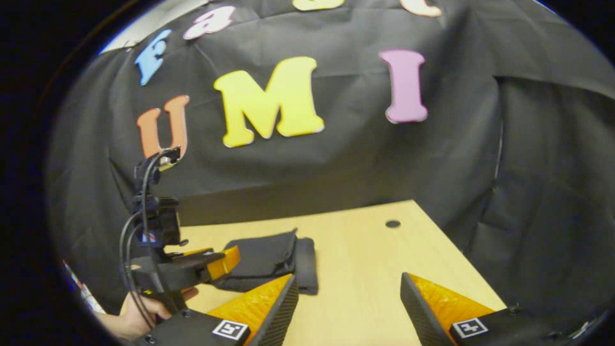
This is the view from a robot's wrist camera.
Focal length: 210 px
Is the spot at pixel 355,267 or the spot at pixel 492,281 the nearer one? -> spot at pixel 355,267
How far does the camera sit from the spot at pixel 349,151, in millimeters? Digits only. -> 707
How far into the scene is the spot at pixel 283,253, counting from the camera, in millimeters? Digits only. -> 498
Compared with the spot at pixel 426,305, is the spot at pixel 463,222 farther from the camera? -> yes
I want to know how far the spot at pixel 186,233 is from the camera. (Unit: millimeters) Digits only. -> 828
